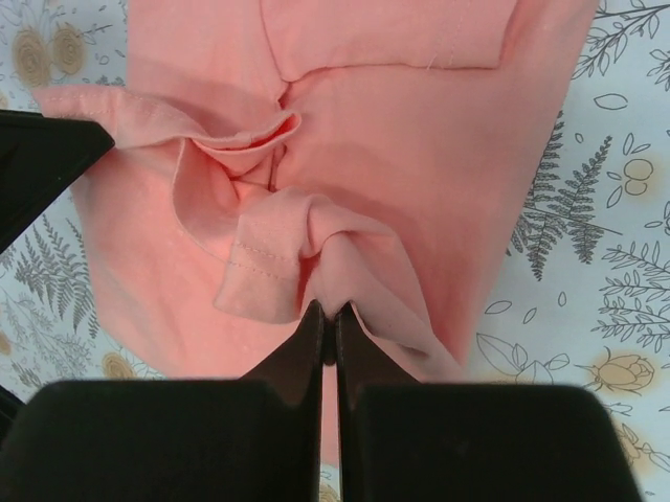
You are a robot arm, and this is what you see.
Looking through the camera, the surface at (287, 230) is about 14.8 cm away.
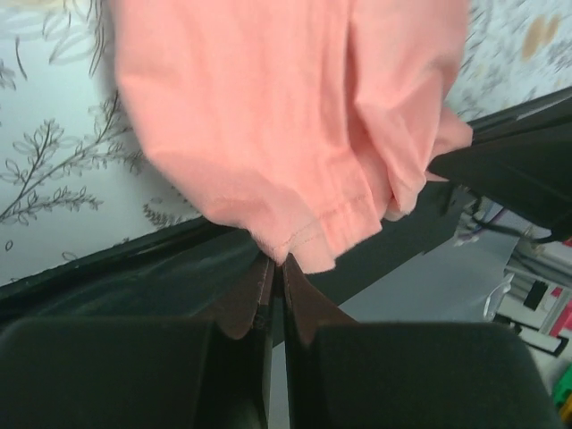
Looking through the camera, the surface at (354, 273) is about 30.7 cm away.
